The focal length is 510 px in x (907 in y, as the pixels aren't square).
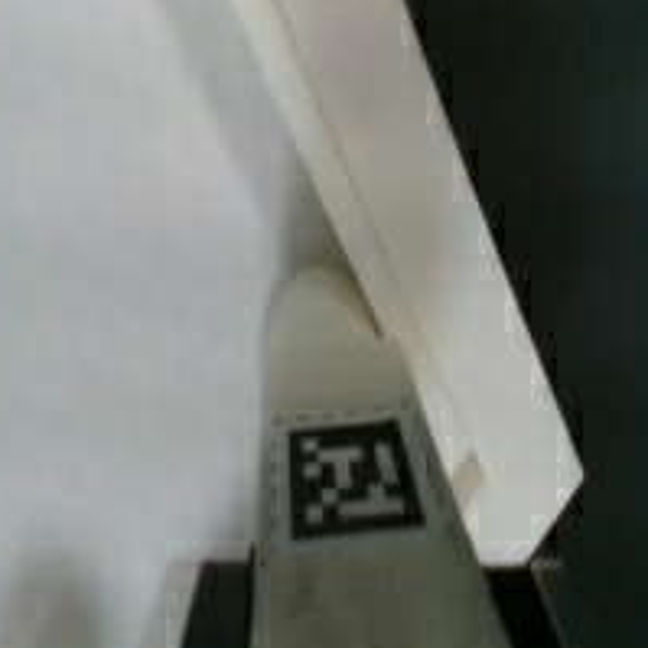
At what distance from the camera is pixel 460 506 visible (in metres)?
0.135

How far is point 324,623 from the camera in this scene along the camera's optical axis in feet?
0.215

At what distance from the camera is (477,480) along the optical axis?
0.135 metres

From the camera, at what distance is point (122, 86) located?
0.129 meters

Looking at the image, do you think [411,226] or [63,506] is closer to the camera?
[411,226]

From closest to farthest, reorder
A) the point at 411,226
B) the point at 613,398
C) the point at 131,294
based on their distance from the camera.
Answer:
1. the point at 411,226
2. the point at 131,294
3. the point at 613,398

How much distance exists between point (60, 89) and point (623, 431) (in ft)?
0.586

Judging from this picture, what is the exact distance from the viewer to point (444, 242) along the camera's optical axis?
0.391 feet

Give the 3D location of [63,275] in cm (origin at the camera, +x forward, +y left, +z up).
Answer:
(13.7, 6.9, 0.7)

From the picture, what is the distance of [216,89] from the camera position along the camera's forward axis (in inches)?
5.20

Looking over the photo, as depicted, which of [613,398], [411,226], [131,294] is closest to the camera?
[411,226]

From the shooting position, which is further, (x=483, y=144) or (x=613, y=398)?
(x=613, y=398)

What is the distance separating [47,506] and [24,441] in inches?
0.50

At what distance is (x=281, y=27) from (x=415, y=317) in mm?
48

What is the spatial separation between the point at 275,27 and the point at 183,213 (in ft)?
0.150

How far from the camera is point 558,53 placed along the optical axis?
0.143 m

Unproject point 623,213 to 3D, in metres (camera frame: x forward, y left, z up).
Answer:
(0.156, -0.091, 0.019)

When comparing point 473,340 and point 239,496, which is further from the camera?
point 239,496

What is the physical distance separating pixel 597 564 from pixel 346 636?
153 mm

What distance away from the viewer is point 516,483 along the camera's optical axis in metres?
0.135

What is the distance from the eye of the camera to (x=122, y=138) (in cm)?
13.1

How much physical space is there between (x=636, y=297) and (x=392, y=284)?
0.093 m

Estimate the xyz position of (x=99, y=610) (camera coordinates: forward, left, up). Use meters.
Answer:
(0.159, 0.069, -0.050)
